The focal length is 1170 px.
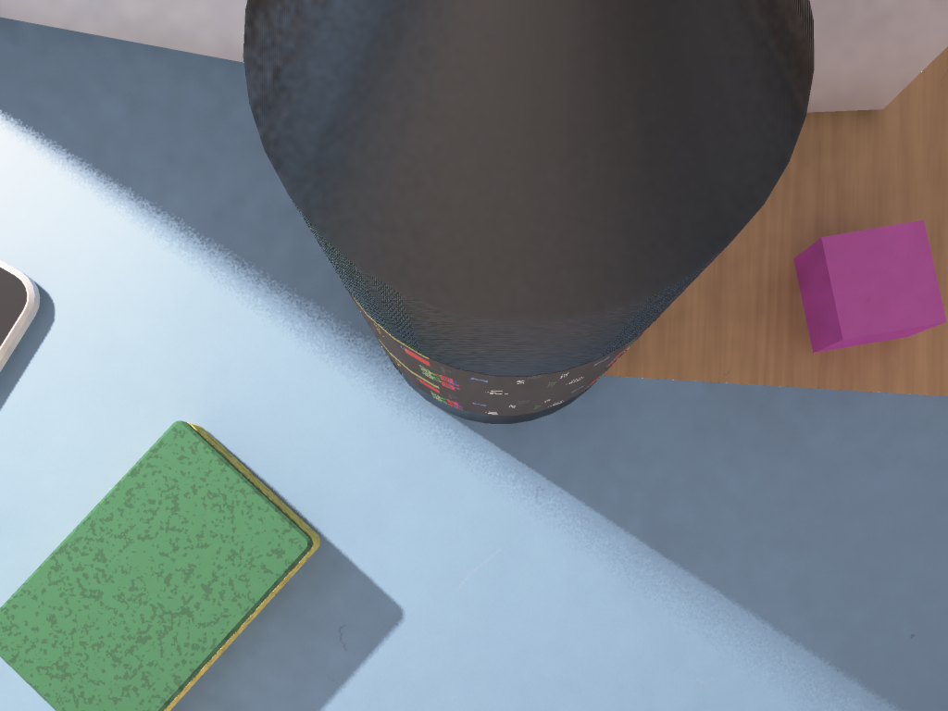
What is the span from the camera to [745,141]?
16.3 centimetres

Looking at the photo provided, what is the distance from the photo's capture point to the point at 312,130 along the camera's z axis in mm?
164

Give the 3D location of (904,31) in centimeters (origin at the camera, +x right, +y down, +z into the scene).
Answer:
(12.6, -9.5, 34.5)

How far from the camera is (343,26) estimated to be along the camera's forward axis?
148mm

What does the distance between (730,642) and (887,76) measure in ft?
0.638

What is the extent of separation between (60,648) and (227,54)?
8.25 inches

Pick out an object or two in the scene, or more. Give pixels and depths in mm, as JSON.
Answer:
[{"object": "cube", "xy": [869, 286], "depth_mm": 377}]

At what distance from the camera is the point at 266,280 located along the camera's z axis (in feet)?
1.354

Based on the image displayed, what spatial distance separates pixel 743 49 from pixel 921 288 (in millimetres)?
251

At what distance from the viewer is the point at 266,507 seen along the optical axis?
37.7 centimetres

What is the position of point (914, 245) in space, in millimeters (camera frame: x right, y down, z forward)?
(142, -35, 379)

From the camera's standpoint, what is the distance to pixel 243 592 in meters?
0.374

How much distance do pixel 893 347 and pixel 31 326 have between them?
30.2 cm

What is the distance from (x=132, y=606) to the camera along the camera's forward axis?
1.224ft

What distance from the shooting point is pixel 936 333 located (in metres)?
0.409

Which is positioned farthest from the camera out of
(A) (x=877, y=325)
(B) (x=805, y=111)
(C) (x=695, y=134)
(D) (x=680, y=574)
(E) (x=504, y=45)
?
(D) (x=680, y=574)

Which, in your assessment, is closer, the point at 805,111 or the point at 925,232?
the point at 805,111

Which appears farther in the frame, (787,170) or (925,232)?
(787,170)
